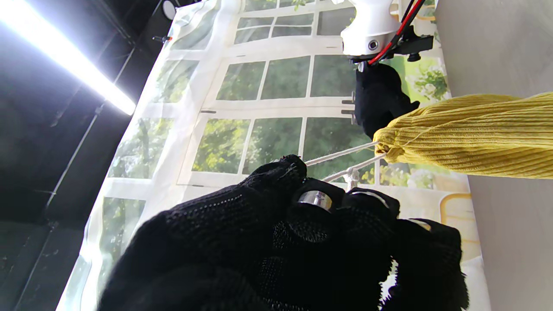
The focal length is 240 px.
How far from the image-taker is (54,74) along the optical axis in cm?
145.7

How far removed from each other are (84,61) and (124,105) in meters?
0.37

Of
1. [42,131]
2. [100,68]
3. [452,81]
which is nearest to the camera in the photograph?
[452,81]

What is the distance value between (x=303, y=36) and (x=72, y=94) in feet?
5.20

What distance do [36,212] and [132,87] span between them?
1.10 m

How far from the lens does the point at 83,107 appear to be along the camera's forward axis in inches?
62.87

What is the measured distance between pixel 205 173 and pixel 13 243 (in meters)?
1.62

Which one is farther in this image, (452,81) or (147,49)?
(147,49)

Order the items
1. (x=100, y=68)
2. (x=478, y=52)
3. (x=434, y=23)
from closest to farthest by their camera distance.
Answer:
(x=478, y=52), (x=434, y=23), (x=100, y=68)

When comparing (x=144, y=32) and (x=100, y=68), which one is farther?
(x=144, y=32)

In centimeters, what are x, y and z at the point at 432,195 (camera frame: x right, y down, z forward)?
(40.3, 7.4, 58.3)

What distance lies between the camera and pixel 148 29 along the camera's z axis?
2.10 metres

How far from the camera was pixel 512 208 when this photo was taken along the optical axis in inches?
15.66

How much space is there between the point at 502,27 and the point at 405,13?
301 mm

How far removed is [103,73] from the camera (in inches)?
68.75

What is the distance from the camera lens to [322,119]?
68.6 cm

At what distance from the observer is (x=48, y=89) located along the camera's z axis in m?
1.43

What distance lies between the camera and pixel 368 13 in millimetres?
309

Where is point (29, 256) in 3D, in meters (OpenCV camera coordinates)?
(-1.519, 0.573, 1.458)

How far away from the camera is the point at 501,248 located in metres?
0.42

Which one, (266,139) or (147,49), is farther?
(147,49)

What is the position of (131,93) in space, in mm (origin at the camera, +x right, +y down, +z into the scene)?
(-1131, -587, 1927)

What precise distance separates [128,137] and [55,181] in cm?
114.8
